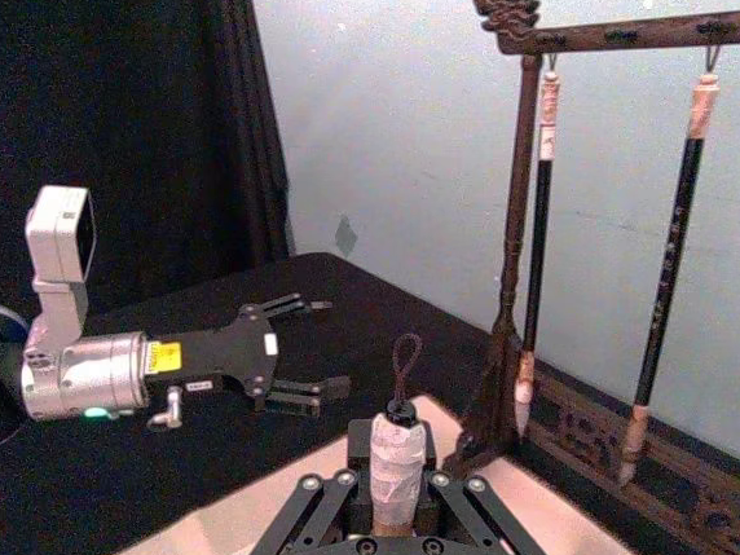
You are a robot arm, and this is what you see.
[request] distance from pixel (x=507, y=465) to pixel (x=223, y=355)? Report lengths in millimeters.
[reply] 255 mm
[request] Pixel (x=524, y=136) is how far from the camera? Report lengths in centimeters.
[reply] 32.3 cm
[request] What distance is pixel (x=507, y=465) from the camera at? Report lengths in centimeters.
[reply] 43.6 cm
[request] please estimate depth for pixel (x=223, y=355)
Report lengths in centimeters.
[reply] 38.2 cm
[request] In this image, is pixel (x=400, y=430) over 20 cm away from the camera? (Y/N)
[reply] N
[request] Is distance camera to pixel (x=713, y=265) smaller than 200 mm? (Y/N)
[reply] N
